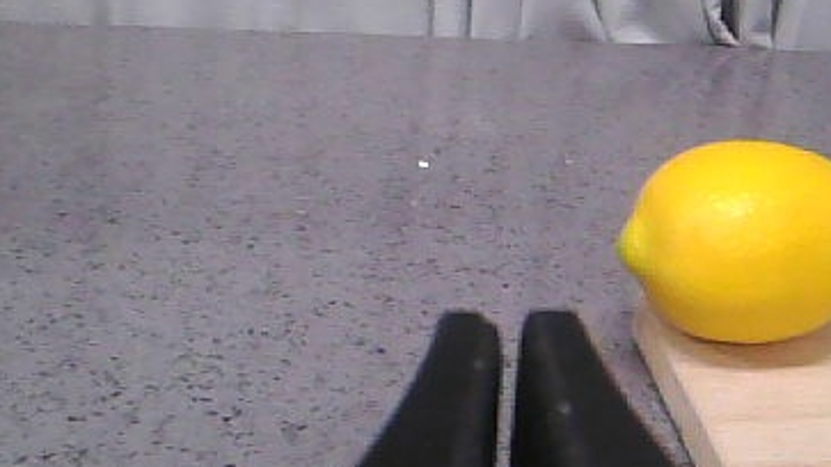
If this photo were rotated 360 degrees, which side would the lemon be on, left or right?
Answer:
right
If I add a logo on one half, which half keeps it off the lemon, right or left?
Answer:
left
